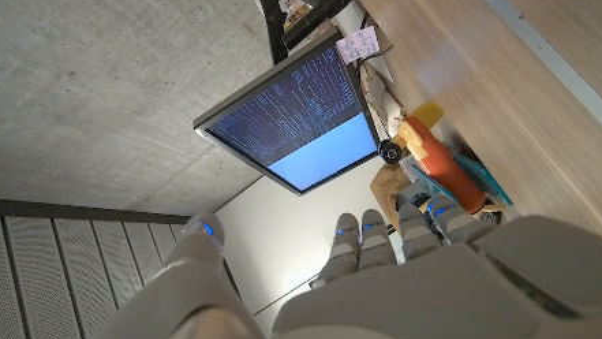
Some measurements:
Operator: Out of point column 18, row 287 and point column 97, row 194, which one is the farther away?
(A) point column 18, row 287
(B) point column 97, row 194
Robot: B
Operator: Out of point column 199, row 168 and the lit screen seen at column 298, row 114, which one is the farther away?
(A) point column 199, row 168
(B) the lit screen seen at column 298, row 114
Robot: A
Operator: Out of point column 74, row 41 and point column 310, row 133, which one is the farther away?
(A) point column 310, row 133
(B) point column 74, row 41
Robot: B
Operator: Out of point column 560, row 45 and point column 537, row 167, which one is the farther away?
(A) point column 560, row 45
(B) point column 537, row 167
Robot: B
